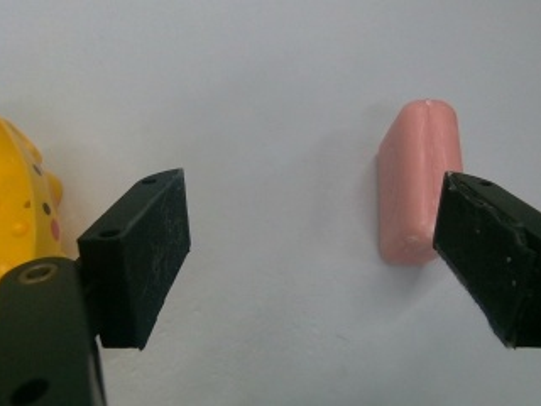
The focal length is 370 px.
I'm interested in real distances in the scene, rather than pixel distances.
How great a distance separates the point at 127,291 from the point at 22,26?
0.28m

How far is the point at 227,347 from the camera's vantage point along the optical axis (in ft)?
0.62

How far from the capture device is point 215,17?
27.2cm

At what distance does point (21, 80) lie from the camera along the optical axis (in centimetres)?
25.0

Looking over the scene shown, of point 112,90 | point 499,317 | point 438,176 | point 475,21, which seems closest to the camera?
point 499,317

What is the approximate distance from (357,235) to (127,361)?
0.14m

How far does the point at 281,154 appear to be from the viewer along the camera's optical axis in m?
0.23

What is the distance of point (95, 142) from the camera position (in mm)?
233

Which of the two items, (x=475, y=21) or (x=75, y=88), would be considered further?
(x=475, y=21)

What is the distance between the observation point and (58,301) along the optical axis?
0.212ft

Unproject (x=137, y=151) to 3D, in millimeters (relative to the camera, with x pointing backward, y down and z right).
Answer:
(-231, -32, -82)

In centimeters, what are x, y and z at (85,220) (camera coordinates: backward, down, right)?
(-21.4, 1.0, -10.5)

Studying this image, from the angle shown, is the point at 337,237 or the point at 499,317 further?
the point at 337,237

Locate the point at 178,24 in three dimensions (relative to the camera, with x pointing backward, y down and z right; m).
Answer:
(-0.270, -0.130, -0.067)

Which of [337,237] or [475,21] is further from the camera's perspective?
[475,21]

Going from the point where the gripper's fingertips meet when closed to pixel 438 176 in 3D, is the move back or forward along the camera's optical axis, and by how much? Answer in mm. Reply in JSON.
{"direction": "forward", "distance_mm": 53}

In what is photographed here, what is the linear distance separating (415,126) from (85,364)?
0.17m

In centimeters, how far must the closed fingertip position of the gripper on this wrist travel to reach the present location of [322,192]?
11.1

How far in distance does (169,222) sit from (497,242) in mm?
79

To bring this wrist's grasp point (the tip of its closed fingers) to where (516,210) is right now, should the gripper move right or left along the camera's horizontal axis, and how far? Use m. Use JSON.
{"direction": "right", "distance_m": 0.040}

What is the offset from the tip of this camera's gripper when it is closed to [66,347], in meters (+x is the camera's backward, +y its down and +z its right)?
(0.055, 0.019, -0.046)

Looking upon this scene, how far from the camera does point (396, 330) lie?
0.623 ft

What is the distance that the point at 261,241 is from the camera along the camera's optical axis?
0.21 metres

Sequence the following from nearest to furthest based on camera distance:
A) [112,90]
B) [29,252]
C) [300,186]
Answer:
1. [29,252]
2. [300,186]
3. [112,90]

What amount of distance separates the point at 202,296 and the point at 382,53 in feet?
0.68

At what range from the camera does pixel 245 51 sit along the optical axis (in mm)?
260

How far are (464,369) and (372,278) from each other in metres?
0.06
